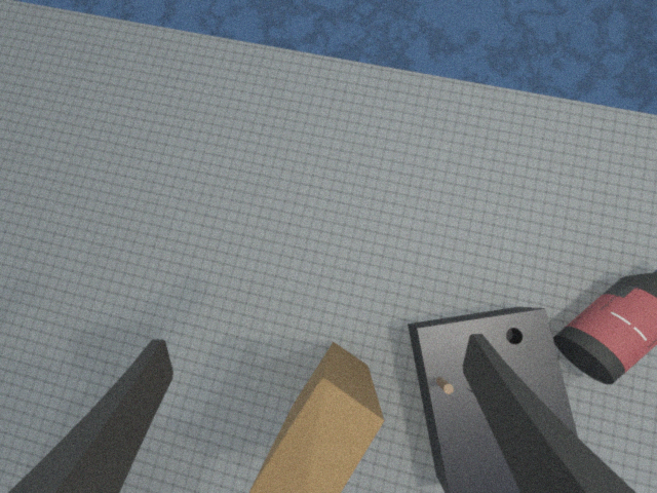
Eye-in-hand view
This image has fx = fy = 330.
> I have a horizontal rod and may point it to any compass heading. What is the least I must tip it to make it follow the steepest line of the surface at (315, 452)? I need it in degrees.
0
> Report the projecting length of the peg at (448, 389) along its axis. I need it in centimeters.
3
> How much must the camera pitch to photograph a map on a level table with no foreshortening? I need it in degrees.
9
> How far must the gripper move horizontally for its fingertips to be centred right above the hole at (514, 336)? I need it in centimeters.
17
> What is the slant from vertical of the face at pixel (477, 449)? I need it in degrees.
90
